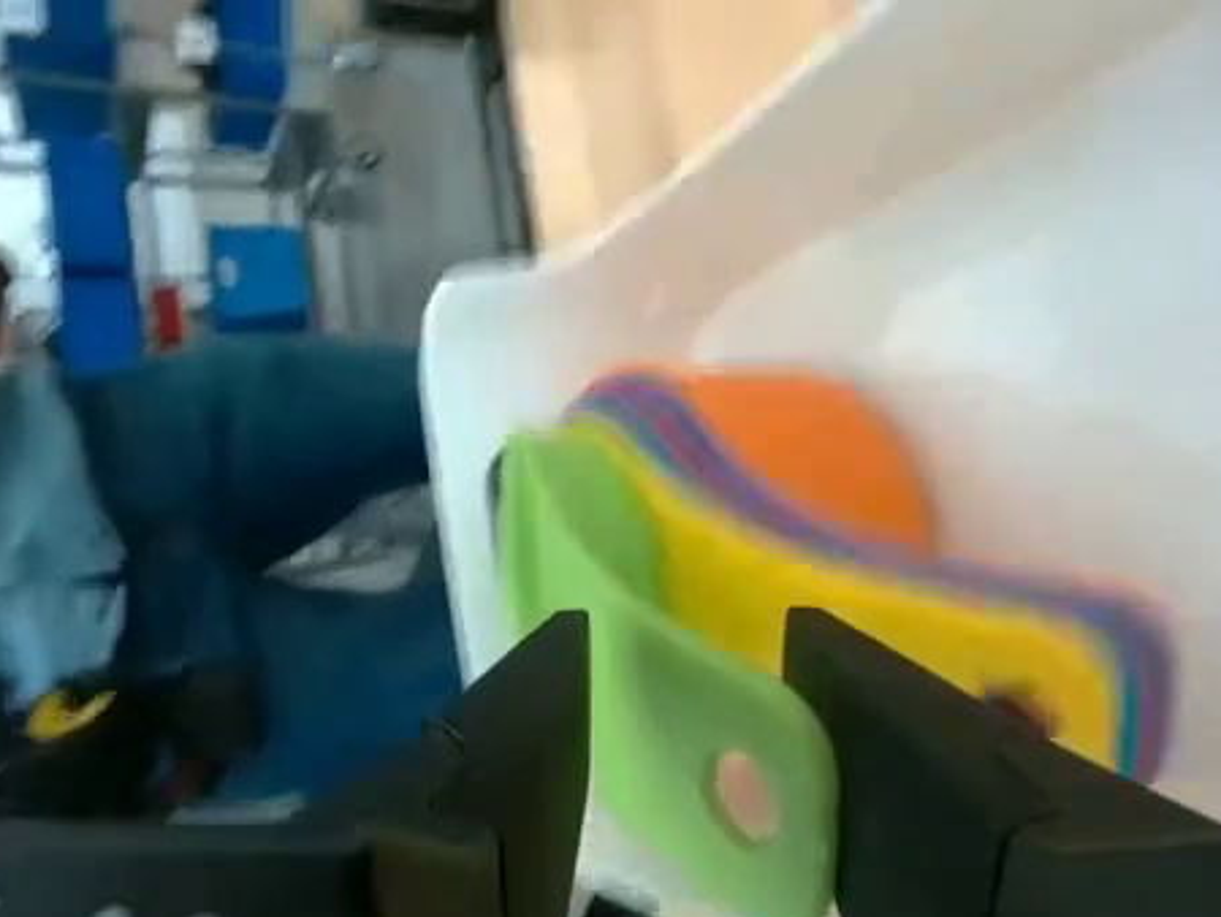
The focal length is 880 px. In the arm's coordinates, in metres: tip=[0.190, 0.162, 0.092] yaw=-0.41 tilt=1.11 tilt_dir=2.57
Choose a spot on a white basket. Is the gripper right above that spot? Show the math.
White basket: pixel (1078, 215)
Spot straight below the gripper: (682, 643)
Error right in the image ~ -0.017 m (measured in the arm's xy plane; from this camera angle, the point appears right of the landing spot)
Error up in the image ~ 0.057 m
Image right, in the arm's axes = (cos(yaw), sin(yaw)) = (cos(-0.41), sin(-0.41)) = (0.917, -0.399)
Image up, in the arm's axes = (-sin(yaw), cos(yaw)) = (0.399, 0.917)
Move = error right * image right + error up * image up = -0.017 * (0.917, -0.399) + 0.057 * (0.399, 0.917) = (0.007, 0.059) m
Target = tip + move = (0.190, 0.162) + (0.007, 0.059) = (0.197, 0.221) m
Length of the move = sqrt(0.007**2 + 0.059**2) = 0.059 m
Lined up (within 0.02 m)? 0.059 >= 0.02, so no
